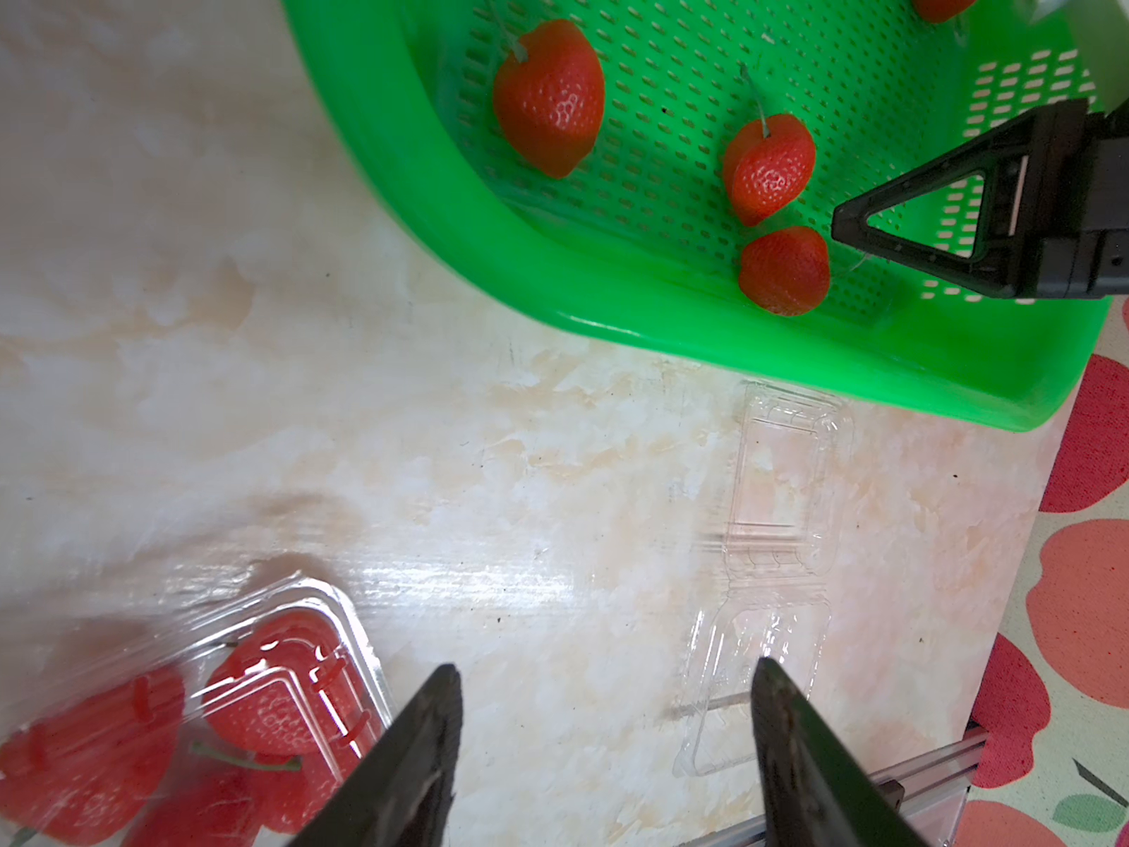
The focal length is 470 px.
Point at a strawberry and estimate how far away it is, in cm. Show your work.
Pixel: (549, 77)
Edge pixels: (503, 131), (602, 70)
Size in the image = sqrt((602 - 503)^2 + (131 - 70)^2) = 116 px
True size: about 3.8 cm
Distance = focal length * true size / size in the image = 470 * 3.8 / 116 = 15.4 cm
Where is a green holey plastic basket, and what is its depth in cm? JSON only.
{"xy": [596, 227], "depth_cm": 20.2}
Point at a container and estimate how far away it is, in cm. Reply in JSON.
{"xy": [206, 736], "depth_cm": 16.0}
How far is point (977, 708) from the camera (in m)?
0.603
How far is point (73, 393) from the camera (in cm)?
13.9
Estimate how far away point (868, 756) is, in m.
0.441
